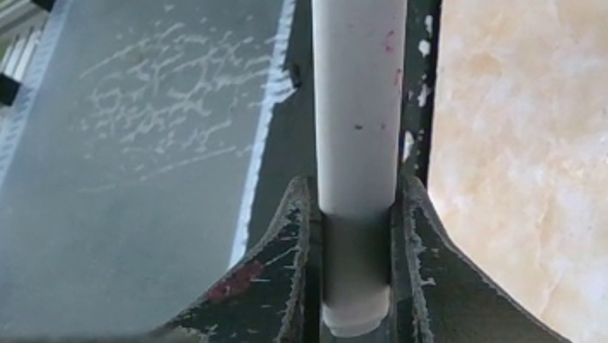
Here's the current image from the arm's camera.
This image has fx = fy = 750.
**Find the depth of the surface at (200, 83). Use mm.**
~550 mm

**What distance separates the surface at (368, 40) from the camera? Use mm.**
~98 mm

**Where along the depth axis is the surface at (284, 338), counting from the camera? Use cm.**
~7.6 cm

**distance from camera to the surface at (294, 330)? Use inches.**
~3.2 in

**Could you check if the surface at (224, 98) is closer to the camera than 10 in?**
No

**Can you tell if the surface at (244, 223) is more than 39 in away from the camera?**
No

